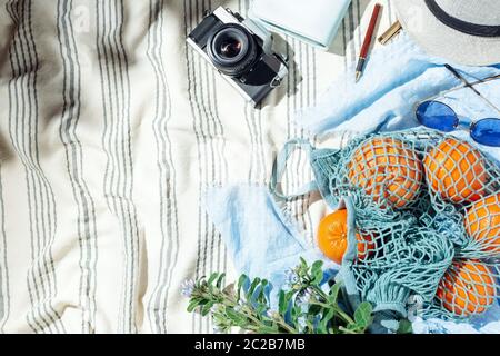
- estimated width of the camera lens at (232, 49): 6.4 cm
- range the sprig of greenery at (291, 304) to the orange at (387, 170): 19.9 cm
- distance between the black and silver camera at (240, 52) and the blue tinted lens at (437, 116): 26.0 cm
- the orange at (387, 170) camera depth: 107.5 cm
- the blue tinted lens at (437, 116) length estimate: 5.4 cm
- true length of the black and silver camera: 12.4 cm
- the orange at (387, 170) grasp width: 8.7 cm
